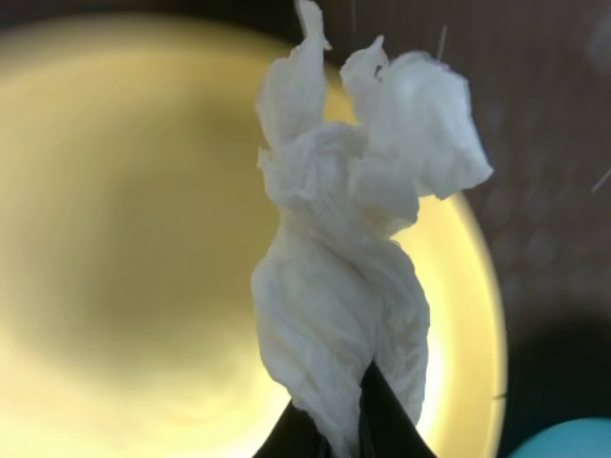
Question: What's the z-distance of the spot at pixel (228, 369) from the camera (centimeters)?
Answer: 13.7 cm

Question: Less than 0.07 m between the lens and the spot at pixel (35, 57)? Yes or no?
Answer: No

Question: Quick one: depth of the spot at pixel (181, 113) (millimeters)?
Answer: 133 mm

